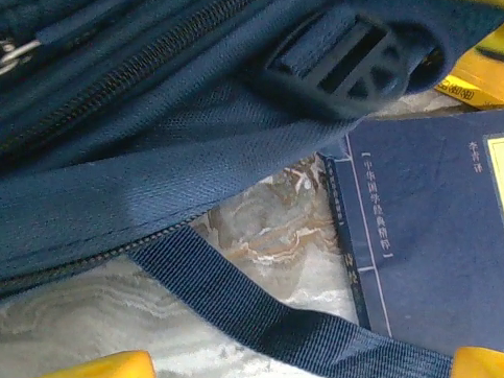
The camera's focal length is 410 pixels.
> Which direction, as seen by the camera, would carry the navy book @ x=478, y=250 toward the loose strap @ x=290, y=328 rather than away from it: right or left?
left
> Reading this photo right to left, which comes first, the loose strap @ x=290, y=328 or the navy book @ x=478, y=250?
the navy book
